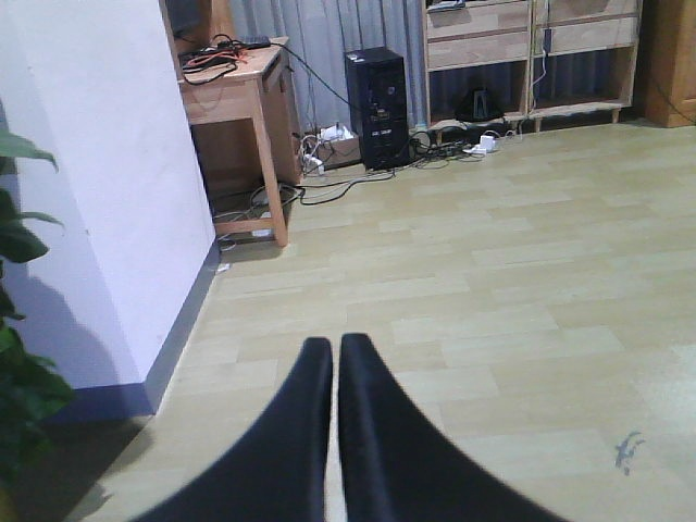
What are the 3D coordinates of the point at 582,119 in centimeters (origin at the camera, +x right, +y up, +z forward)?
(153.9, 75.0, 338.7)

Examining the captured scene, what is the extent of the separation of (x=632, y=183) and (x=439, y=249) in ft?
3.371

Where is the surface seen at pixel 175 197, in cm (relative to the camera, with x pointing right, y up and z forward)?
(-52.8, 13.8, 178.2)

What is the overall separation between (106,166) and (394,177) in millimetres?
1787

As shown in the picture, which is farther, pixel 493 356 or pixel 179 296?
pixel 179 296

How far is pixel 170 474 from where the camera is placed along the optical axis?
49.36 inches

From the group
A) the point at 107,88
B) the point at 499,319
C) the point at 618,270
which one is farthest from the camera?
the point at 618,270

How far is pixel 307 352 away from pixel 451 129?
3.364 m

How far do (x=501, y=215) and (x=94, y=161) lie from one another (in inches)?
64.49

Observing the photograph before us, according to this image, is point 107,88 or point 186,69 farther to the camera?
point 186,69

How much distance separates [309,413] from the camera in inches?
3.31

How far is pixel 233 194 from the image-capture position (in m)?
2.962

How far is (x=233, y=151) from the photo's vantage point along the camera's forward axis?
9.615ft

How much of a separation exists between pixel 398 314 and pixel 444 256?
417 millimetres

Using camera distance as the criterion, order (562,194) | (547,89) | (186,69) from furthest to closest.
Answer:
(547,89), (562,194), (186,69)

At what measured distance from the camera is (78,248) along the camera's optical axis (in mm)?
1230

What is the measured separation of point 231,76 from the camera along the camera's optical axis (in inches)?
77.32

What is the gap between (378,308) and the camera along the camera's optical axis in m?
1.772

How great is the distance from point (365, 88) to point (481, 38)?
2.465 ft

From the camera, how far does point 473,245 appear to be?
2.092 metres

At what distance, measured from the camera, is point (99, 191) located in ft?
4.213

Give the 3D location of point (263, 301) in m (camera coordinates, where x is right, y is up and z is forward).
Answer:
(-0.253, -0.222, 1.899)

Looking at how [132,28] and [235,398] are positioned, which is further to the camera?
[132,28]
